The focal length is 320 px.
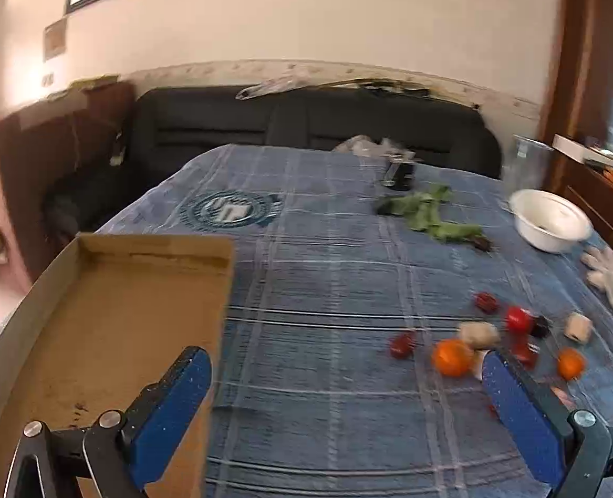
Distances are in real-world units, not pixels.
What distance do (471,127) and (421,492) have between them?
1454 mm

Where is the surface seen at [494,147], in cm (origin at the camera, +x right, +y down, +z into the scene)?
(84.9, -47.7, 125.1)

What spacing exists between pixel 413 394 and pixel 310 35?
1631mm

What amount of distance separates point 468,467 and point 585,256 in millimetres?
432

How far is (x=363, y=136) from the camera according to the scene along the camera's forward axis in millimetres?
1194

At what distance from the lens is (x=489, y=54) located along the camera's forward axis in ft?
3.986

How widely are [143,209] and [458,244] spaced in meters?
0.467

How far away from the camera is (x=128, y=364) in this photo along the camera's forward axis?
226 millimetres

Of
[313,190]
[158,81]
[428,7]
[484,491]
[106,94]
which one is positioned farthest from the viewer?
[158,81]

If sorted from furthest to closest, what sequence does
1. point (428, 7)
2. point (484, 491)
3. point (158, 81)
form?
point (158, 81) > point (428, 7) > point (484, 491)

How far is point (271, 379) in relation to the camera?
0.775ft

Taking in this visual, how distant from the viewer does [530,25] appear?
1057 millimetres

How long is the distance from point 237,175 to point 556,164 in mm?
1250

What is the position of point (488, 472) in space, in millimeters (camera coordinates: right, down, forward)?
(121, 157, 158)

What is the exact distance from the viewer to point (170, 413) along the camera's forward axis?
8.0 cm

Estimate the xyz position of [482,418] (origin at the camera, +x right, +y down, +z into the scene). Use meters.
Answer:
(0.133, 0.133, 0.198)

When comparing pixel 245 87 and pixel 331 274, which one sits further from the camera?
pixel 245 87

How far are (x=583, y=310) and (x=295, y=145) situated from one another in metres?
1.255

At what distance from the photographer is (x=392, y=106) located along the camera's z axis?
4.232ft

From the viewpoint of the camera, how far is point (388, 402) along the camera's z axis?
219 mm

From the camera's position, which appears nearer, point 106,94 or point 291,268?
point 291,268

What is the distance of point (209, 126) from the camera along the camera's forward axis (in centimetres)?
140.7

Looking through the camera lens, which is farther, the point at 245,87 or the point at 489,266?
the point at 245,87
